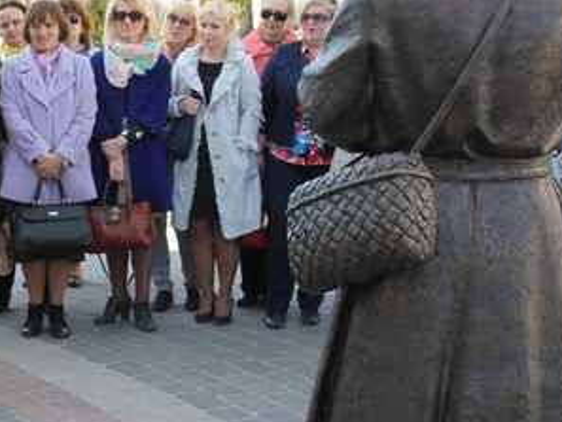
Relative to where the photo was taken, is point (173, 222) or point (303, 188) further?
point (173, 222)

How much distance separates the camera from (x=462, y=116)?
280cm

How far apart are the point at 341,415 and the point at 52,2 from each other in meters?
5.12

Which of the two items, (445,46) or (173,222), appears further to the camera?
(173,222)

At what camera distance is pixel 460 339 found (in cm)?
283

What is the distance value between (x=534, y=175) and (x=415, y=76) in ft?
1.21

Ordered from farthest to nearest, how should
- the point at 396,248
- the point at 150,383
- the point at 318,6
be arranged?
the point at 318,6 > the point at 150,383 > the point at 396,248

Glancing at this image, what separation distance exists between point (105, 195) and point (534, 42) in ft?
16.3

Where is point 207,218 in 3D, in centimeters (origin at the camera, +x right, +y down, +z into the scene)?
(-45, 5, 778)

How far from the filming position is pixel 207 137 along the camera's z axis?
7663 mm

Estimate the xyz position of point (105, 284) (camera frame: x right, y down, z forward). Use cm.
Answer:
(-126, 53, 905)

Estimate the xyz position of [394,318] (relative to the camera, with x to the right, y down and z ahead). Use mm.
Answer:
(247, 237, 2839)

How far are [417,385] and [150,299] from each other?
5.27m

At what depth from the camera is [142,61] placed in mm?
7555

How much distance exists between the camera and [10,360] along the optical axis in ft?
21.9

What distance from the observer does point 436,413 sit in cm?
284

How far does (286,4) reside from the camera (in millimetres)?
8093

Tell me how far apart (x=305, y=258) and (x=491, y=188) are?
434 mm

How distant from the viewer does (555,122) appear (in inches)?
116

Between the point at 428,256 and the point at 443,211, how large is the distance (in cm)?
11

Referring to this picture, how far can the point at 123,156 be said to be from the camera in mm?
7522

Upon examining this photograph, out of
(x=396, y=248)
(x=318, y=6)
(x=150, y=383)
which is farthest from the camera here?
(x=318, y=6)

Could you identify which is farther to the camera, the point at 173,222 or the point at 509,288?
the point at 173,222
